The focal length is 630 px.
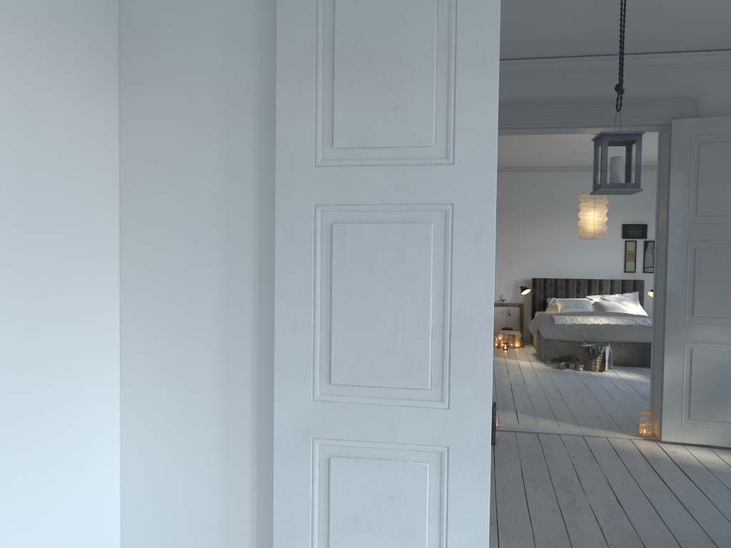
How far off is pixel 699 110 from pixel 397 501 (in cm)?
396

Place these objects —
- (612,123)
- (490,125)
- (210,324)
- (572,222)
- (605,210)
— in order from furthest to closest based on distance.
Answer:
(572,222)
(605,210)
(612,123)
(210,324)
(490,125)

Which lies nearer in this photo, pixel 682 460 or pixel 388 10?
pixel 388 10

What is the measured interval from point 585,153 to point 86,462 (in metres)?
8.22

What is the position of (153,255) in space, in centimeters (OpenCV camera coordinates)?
(-70, -10, 211)

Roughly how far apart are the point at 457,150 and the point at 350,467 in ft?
3.30

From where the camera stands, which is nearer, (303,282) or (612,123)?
(303,282)

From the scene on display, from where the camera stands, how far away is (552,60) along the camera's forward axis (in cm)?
463

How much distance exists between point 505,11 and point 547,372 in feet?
15.6

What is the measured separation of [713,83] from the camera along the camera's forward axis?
4.53 metres

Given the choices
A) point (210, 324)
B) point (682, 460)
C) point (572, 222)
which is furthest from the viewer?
point (572, 222)

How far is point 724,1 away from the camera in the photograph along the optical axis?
3.61 metres

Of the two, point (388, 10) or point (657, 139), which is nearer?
point (388, 10)

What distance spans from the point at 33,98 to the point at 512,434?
407 cm

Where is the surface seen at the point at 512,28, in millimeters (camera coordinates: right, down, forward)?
(940, -1651, 4057)

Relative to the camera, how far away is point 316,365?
6.38ft

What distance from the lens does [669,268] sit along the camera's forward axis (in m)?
4.57

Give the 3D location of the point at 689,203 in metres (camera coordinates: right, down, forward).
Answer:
(2.31, -0.59, 4.51)

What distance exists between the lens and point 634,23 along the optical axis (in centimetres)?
396

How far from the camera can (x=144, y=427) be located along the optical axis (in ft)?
7.02

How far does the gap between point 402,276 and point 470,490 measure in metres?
0.66

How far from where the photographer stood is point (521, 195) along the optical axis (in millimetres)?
10220

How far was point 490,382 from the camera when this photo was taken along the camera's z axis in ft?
6.06
